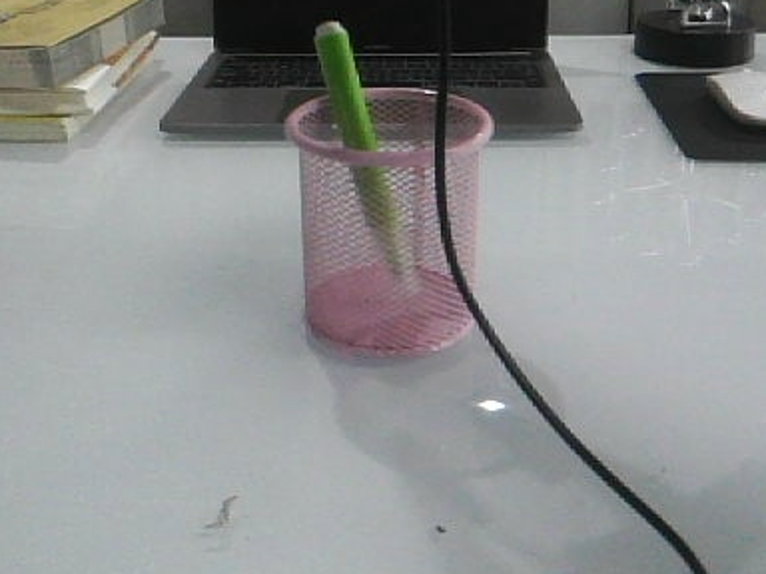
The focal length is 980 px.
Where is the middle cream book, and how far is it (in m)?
(80, 92), 0.698 m
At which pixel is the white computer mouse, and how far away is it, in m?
(749, 96), 0.703 m
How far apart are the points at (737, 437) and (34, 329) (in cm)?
31.9
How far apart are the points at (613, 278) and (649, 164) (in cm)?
17.5
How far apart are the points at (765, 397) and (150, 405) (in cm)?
25.7
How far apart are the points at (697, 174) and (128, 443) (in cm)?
40.8
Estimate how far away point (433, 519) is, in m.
0.346
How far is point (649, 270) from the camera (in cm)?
51.4
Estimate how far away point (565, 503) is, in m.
0.352
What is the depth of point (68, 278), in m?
0.513
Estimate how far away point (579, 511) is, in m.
0.348
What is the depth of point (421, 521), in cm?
34.4
